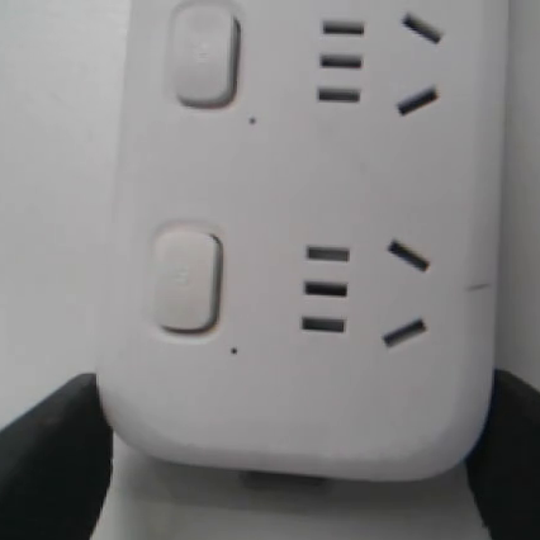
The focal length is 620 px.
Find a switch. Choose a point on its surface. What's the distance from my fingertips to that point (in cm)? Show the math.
Where the fingertips would meet: at (295, 442), depth ≈ 12.0 cm
Switch: at (205, 31), depth ≈ 11.8 cm
Ahead = object depth - fingertip depth = 11.8 - 12.0 = -0.2 cm
Right of the fingertips ≈ -1.7 cm
Down from the fingertips ≈ -7.8 cm
Distance = √(ahead² + right² + down²) = √((-0.2)² + (-1.7)² + (-7.8)²) = 8.0 cm
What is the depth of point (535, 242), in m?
0.139
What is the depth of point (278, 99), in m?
0.115
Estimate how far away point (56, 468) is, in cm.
9.4
